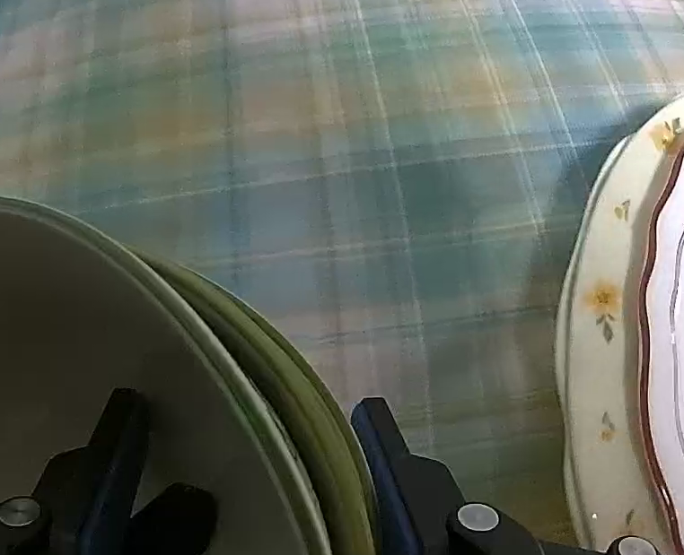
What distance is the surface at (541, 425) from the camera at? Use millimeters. I'd say 173 mm.
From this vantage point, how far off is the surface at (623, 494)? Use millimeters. Approximately 127 mm.
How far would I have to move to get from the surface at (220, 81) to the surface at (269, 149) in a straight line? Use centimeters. The distance is about 4.3 cm.
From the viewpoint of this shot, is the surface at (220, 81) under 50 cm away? yes
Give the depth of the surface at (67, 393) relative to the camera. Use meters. I'd say 0.117 m.
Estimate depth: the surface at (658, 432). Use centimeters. 12.5 cm.
